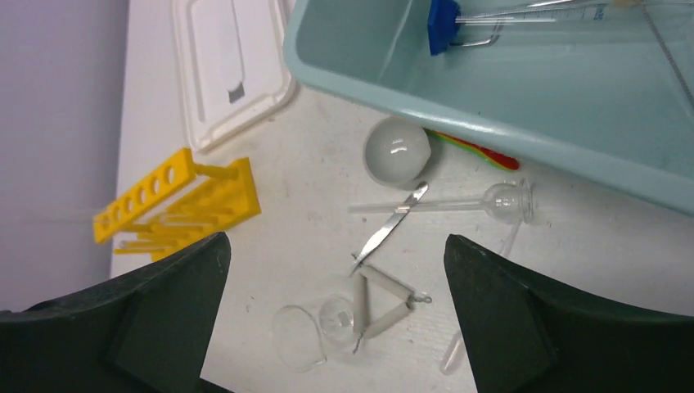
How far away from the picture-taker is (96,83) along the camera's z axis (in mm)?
676

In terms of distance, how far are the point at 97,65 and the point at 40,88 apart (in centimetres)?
10.9

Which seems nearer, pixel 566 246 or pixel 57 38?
pixel 566 246

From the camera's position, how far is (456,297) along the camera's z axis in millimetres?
138

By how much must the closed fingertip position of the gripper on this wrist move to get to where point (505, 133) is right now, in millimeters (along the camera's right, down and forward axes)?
(76, -47, 12)

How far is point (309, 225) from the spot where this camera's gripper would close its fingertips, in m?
0.255

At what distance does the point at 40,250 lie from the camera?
1.998 feet

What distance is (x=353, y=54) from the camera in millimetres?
283

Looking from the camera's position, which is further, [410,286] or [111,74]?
[111,74]

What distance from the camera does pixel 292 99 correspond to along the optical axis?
433 mm

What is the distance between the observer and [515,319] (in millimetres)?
92

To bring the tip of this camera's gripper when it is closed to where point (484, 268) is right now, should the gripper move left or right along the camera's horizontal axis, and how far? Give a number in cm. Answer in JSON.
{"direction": "right", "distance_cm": 4.7}

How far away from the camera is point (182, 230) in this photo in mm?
497

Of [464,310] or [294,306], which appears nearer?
[464,310]

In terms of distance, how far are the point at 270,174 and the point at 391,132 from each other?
0.583ft

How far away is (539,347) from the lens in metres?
0.081

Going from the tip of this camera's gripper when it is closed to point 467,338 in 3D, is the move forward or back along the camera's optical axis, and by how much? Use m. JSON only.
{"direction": "back", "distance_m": 0.024}

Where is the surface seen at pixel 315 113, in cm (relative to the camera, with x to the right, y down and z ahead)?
(-3.3, -9.5, 41.1)

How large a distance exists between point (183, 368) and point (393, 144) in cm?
26.5

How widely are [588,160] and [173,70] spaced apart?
61.6 centimetres

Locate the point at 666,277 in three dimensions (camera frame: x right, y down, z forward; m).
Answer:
(0.214, 0.054, 0.233)

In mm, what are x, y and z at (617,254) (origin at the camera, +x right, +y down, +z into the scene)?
(193, 41, 248)

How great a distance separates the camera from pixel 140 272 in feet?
0.324

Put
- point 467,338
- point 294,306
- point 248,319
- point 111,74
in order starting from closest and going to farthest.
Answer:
point 467,338
point 294,306
point 248,319
point 111,74

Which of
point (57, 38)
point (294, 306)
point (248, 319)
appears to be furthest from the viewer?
point (57, 38)

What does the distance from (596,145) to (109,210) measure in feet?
1.790

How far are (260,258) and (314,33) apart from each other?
28.3 cm
